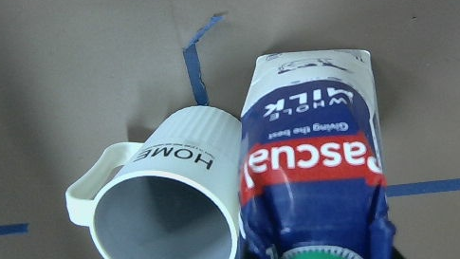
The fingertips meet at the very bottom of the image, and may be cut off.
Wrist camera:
Prompt: Depth reading at the cup?
Response: 306 mm.

Prompt: In which lateral direction, left or right, does the cup sit relative to the gripper?
Response: Left.

